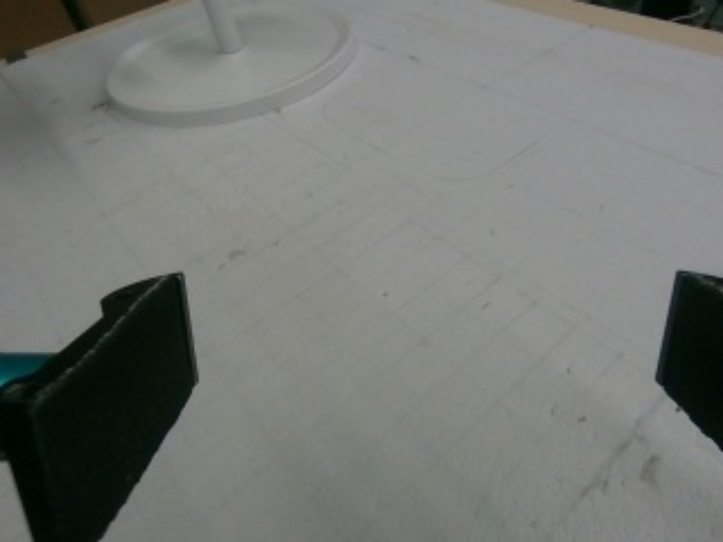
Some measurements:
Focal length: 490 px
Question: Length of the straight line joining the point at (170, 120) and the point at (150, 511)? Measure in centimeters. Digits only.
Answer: 27.3

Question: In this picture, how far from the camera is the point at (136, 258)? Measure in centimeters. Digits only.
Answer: 26.2

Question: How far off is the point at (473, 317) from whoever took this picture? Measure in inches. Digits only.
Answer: 8.2

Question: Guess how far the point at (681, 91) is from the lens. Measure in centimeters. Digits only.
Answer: 30.7

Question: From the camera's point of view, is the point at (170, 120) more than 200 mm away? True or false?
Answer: True.

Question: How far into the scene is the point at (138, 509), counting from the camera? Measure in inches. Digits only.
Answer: 6.7

